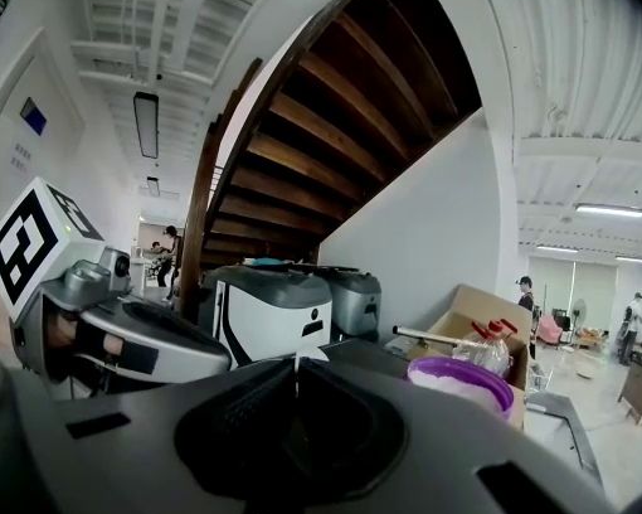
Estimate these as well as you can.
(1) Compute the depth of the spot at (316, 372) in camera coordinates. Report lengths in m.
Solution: 0.09 meters
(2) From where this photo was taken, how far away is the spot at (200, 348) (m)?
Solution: 0.11 meters
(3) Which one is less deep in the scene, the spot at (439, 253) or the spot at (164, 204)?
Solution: the spot at (439, 253)
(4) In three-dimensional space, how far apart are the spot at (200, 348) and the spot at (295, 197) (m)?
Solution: 1.53 meters
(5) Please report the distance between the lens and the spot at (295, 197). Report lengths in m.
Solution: 1.53 meters
